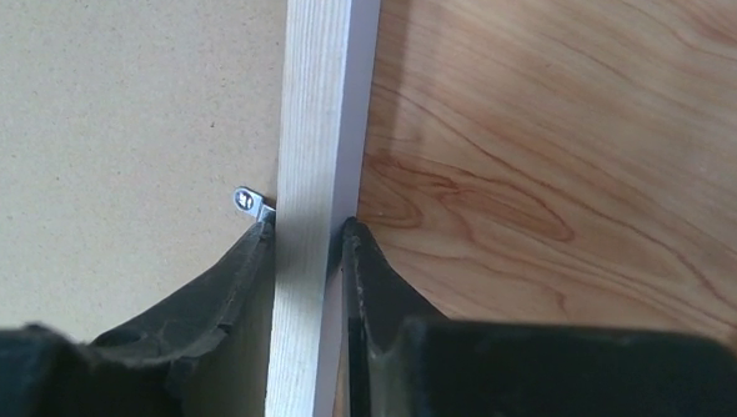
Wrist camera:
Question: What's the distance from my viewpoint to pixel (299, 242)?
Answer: Around 0.149 m

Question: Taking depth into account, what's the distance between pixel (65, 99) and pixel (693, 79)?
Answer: Around 0.168 m

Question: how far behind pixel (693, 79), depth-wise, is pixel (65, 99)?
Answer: Around 0.043 m

